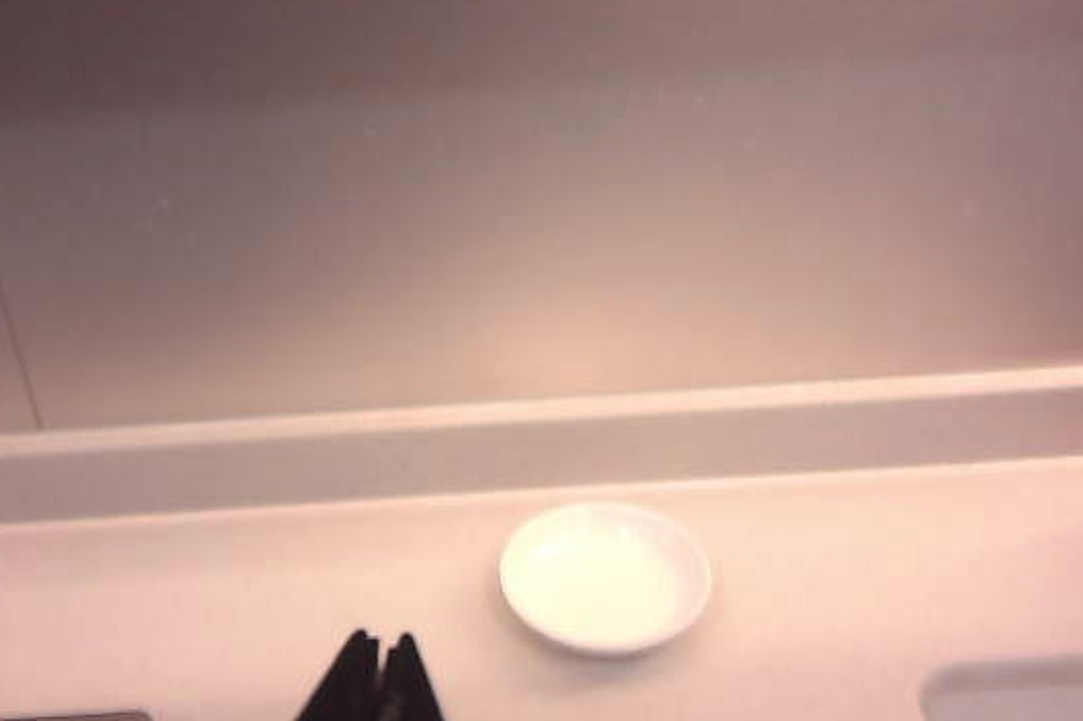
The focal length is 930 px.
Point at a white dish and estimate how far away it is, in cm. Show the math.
Position in the image: (605, 579)
Opposite edges: (501, 580), (710, 580)
Size in pixels = 710 - 501 = 209 px
Real size ≈ 10.0 cm
Depth = focal length × real size / size in pixels = 930 × 10.0 / 209 = 44.5 cm
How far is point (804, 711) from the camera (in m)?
0.399
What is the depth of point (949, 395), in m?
0.533
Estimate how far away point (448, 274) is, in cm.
50.9
